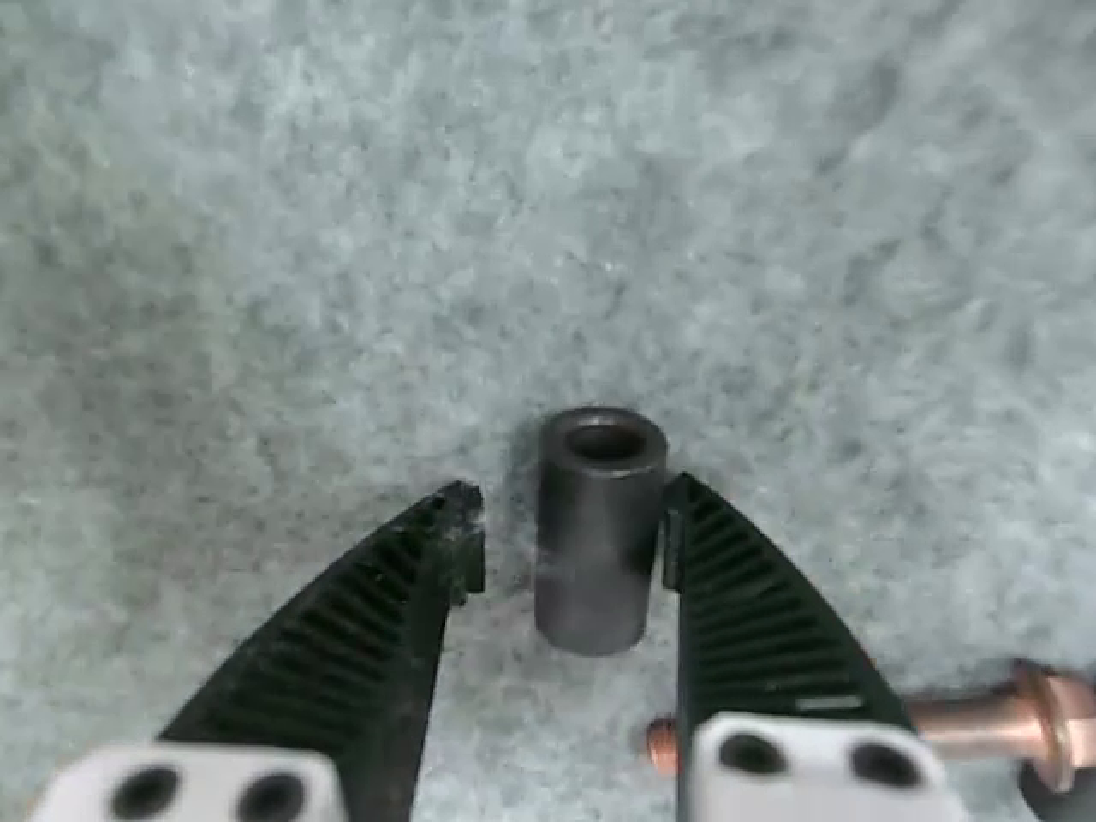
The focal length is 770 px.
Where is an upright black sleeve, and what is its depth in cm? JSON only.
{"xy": [598, 523], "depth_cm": 10.6}
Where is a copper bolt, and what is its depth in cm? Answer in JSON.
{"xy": [1002, 721], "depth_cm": 12.9}
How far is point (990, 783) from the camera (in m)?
0.147
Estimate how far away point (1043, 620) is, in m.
0.127
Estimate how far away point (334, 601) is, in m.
0.101
